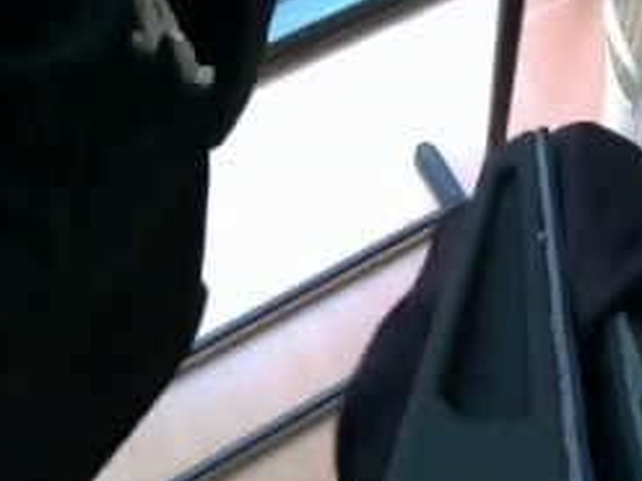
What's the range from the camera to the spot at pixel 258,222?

1.380 meters.

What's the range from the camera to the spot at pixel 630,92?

1.028 meters.

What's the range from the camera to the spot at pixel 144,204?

0.527 meters.

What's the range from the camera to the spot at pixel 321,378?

1.293 meters.

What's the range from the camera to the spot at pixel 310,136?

1.421 meters.

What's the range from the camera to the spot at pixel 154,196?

0.533 meters.

